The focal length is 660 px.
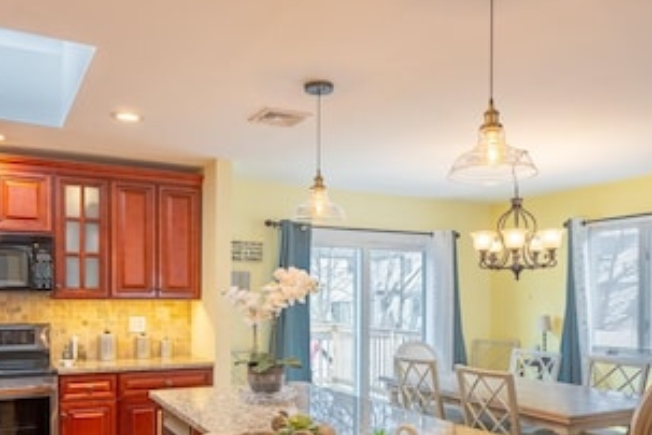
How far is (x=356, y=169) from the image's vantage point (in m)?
5.30

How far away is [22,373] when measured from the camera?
13.7 ft

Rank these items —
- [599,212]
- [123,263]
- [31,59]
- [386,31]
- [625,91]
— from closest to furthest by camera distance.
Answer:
[386,31]
[625,91]
[31,59]
[123,263]
[599,212]

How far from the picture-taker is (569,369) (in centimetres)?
573

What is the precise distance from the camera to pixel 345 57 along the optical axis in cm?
295

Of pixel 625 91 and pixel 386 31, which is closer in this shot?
pixel 386 31

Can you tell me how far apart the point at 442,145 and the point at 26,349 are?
122 inches

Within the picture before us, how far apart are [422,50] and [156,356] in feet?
10.8

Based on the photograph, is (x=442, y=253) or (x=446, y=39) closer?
(x=446, y=39)

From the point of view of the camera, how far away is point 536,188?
6.07 meters

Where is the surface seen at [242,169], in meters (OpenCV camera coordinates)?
(-0.66, -0.36, 5.38)

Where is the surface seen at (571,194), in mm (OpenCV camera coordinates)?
(2281, -189, 6102)

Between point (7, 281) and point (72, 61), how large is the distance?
5.62ft

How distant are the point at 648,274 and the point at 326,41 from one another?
3.93 metres

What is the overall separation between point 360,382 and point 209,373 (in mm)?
1963

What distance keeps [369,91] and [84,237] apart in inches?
97.6

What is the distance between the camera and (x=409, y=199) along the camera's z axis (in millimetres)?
6596

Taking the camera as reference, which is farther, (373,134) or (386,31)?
(373,134)

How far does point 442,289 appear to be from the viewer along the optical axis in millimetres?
6581

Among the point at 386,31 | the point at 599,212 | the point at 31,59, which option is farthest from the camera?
the point at 599,212

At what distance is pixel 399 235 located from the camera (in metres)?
6.50

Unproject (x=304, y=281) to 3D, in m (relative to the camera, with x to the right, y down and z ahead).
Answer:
(-0.09, 0.30, 2.98)

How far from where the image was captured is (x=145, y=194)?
496cm
